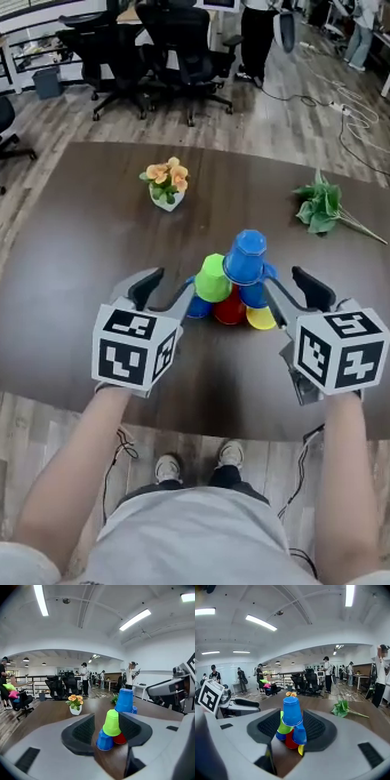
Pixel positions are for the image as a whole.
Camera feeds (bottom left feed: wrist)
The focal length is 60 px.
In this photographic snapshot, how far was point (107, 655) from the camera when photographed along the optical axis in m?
2.801

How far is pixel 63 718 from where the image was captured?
0.328m

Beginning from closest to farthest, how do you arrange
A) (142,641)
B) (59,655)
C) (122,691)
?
1. (122,691)
2. (142,641)
3. (59,655)

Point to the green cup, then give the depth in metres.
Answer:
(111, 723), 0.155 metres

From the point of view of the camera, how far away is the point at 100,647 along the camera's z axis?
8.696ft

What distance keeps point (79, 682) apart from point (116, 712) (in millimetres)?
2672

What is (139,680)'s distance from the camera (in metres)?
2.379

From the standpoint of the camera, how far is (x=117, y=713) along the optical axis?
170mm

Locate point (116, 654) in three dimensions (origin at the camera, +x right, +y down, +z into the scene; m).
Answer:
(1.025, -1.615, 2.937)

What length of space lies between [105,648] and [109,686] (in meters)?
2.445

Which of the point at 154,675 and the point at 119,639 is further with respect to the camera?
the point at 119,639

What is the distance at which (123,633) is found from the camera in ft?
7.130

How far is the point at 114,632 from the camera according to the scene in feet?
7.277

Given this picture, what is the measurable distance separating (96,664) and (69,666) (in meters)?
2.536

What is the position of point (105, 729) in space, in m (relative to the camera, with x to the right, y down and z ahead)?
(0.024, 0.170, 0.169)

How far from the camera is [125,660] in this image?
10.238 ft

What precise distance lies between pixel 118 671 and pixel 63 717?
4.039 metres

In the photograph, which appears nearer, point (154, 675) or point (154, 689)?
point (154, 689)
